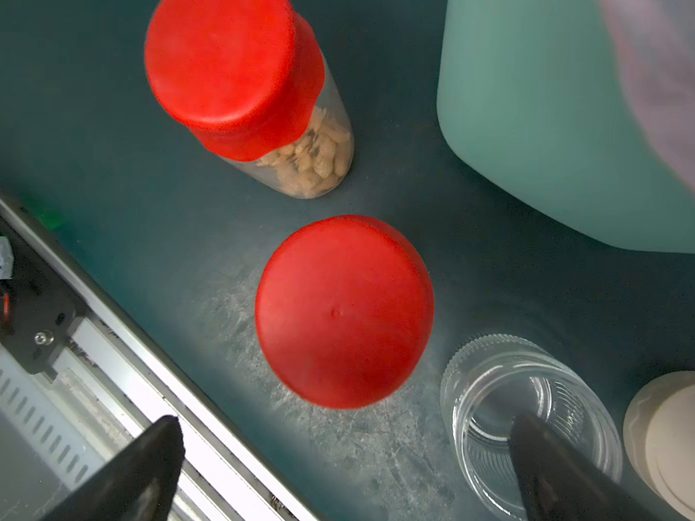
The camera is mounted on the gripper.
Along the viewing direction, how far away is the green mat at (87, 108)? approx. 29.0 centimetres
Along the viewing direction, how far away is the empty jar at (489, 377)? approx. 18.4 centimetres
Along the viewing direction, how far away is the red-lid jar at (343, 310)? approx. 12.0 centimetres
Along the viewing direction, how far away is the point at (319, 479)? approx. 25.9 centimetres
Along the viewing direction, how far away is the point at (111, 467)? approx. 7.4 centimetres
